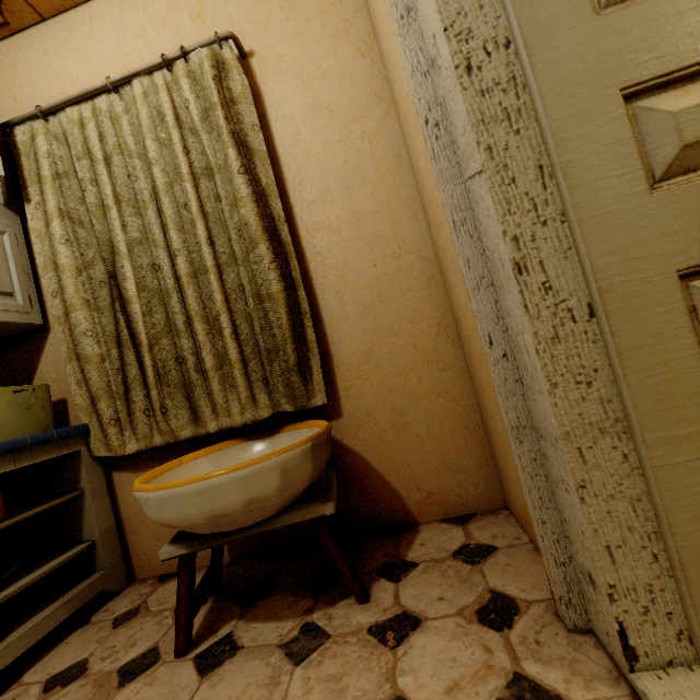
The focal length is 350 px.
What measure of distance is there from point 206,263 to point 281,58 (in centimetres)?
105

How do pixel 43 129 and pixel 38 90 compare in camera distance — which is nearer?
pixel 43 129

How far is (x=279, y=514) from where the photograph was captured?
3.74 ft

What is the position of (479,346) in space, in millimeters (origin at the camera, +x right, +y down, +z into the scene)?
(454, -13, 1226)

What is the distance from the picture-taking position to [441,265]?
153 centimetres

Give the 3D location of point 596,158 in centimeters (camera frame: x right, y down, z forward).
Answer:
(48, -37, 68)

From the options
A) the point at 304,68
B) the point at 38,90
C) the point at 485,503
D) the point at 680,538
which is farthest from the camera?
the point at 38,90

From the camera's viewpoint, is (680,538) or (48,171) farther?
(48,171)

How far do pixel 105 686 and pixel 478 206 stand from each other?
68.4 inches

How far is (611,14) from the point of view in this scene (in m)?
0.68

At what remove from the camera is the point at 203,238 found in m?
1.58

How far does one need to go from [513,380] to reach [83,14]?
8.93 ft

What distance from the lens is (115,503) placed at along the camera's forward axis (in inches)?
69.3

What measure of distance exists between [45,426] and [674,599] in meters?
2.28

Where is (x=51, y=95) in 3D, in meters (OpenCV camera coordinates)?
(-1.57, -1.34, 1.84)

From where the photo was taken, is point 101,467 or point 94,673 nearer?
point 94,673

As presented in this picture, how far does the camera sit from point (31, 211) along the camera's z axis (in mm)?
1720

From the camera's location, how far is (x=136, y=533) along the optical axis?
1.74 metres

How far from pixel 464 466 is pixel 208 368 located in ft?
4.01

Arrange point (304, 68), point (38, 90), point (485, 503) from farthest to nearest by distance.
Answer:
point (38, 90) > point (304, 68) > point (485, 503)

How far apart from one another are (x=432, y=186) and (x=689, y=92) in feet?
2.35

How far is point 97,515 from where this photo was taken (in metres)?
1.63

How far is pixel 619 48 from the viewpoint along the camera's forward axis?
67cm
